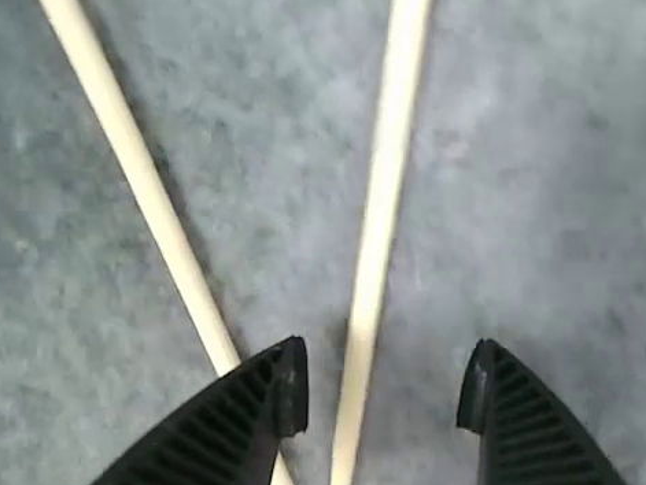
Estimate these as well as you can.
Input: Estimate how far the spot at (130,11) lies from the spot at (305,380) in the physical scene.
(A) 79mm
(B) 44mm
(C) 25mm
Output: A
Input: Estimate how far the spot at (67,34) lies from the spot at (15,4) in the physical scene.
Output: 11mm.
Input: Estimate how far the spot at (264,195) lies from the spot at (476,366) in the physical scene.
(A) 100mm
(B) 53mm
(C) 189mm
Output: B
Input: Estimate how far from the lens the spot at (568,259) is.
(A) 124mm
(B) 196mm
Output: A
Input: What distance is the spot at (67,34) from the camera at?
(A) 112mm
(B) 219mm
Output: A
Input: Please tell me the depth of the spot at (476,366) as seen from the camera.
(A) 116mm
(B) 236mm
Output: A
